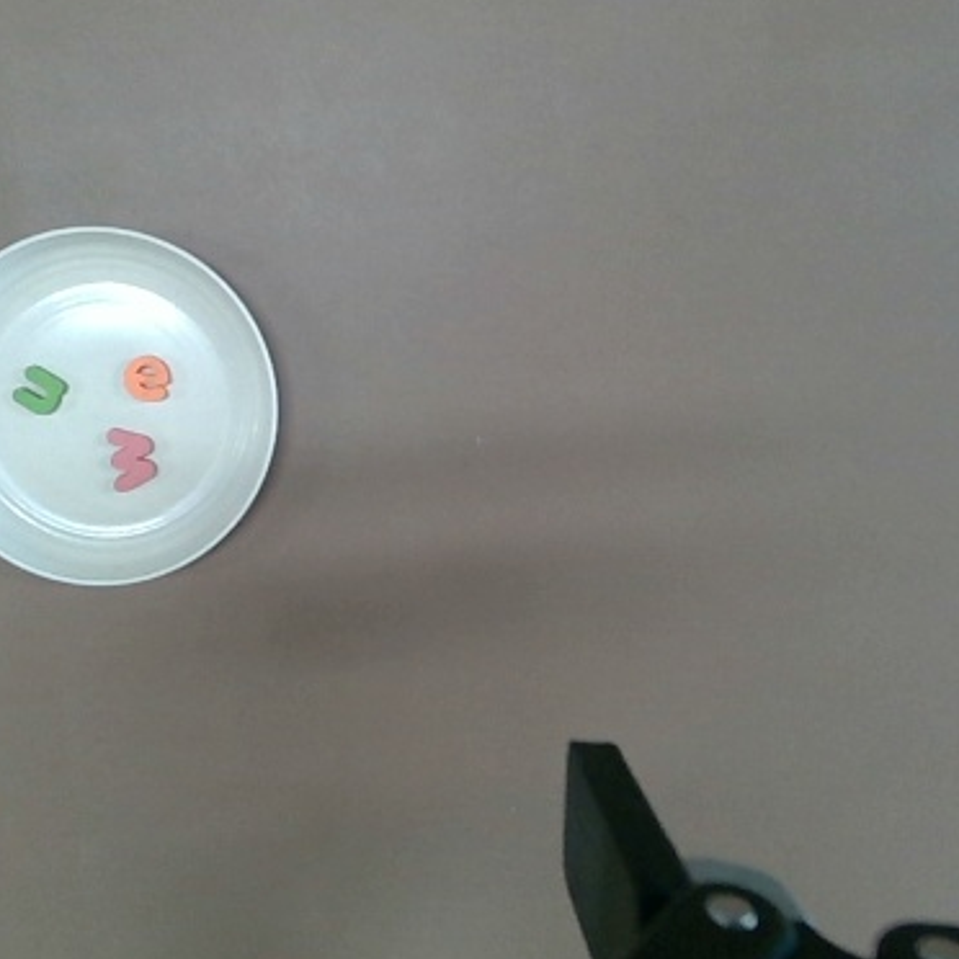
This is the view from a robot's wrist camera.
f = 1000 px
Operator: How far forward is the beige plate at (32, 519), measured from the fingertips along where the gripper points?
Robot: 40.4 cm
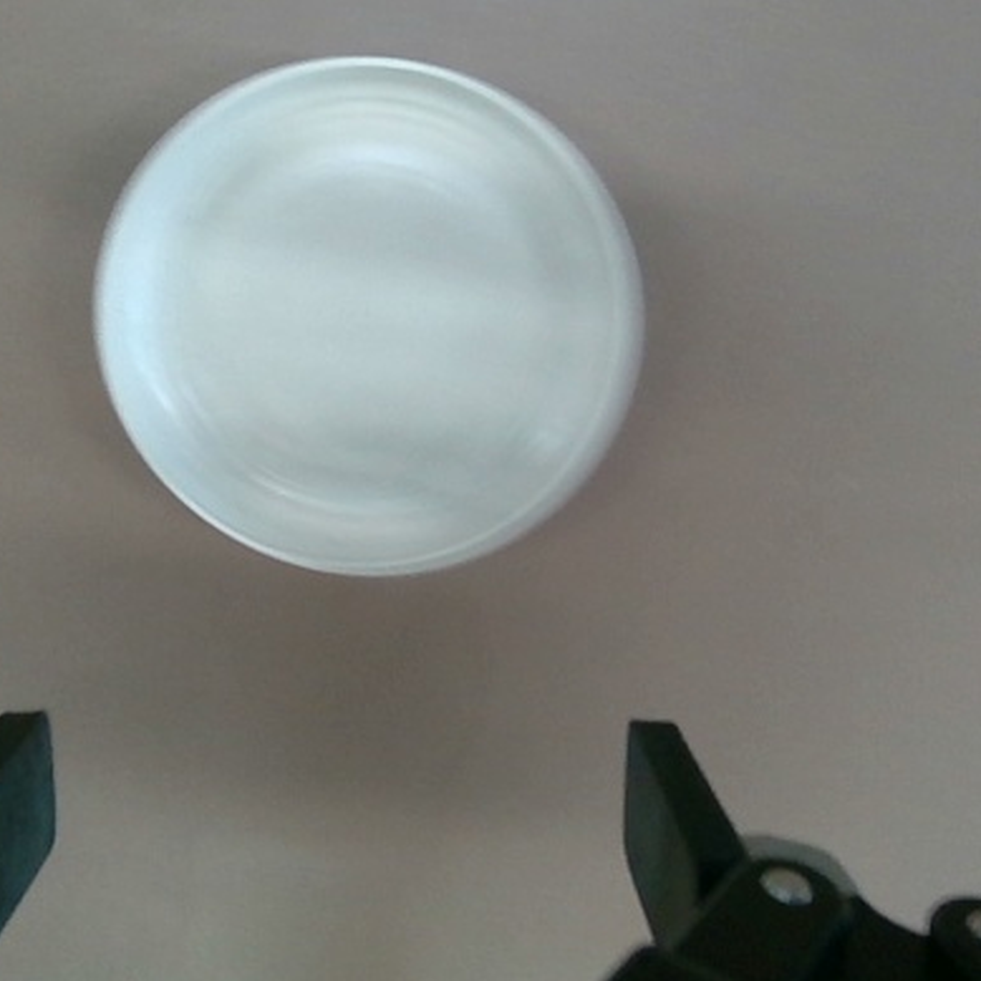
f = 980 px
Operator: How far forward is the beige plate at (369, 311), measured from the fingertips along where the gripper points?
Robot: 22.7 cm
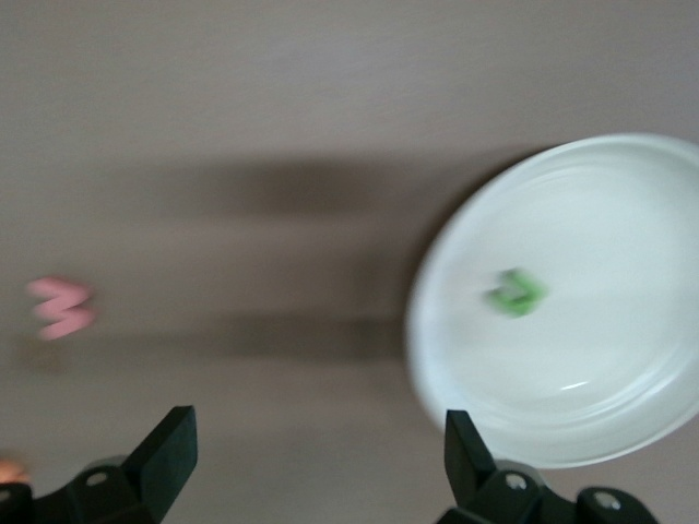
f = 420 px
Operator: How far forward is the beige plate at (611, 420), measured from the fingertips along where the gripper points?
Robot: 9.6 cm
